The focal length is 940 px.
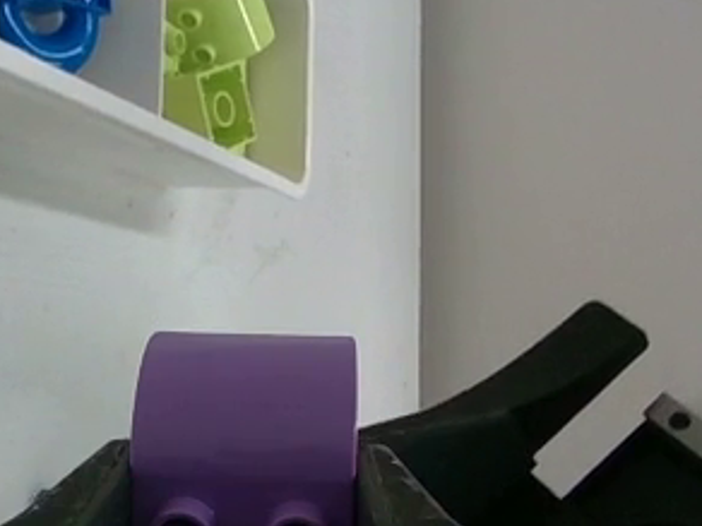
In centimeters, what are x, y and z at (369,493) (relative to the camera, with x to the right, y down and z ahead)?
(0.2, 2.9, 11.7)

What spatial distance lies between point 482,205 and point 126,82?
525mm

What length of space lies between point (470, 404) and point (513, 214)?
583mm

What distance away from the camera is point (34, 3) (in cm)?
30.6

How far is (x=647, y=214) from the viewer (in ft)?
2.551

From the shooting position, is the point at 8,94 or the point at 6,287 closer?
the point at 8,94

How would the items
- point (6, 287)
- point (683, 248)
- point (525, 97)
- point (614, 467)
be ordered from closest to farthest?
point (614, 467), point (6, 287), point (683, 248), point (525, 97)

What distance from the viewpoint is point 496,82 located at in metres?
0.832

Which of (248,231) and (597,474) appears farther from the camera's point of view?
(248,231)

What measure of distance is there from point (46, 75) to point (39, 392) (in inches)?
5.16

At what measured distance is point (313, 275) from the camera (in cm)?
57.2

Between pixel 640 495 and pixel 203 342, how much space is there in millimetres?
168

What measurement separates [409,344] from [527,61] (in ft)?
0.867

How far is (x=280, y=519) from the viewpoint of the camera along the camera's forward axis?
124 mm

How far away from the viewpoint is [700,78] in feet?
2.536

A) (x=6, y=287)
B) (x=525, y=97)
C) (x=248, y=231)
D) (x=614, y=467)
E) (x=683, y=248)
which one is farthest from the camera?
(x=525, y=97)

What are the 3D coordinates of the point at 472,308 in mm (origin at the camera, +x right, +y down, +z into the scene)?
(104, 41, 821)

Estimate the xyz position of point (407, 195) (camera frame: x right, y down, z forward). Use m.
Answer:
(0.044, -0.052, 0.759)

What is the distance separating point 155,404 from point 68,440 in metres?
0.225

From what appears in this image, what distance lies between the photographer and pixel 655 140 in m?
0.781

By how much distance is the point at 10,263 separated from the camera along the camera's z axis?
1.039 feet

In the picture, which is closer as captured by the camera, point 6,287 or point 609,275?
point 6,287

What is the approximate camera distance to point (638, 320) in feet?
2.533
